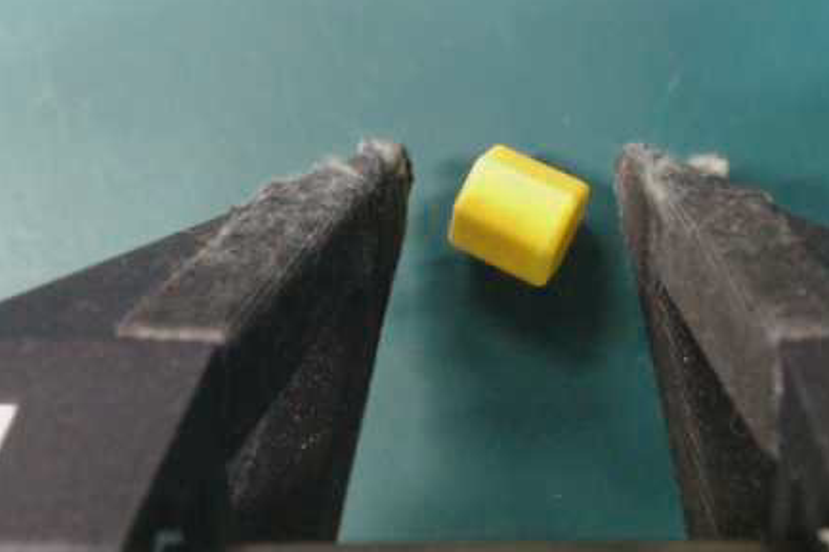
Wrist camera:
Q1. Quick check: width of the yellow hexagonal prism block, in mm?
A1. 17 mm

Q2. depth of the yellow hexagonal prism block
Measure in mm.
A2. 162 mm

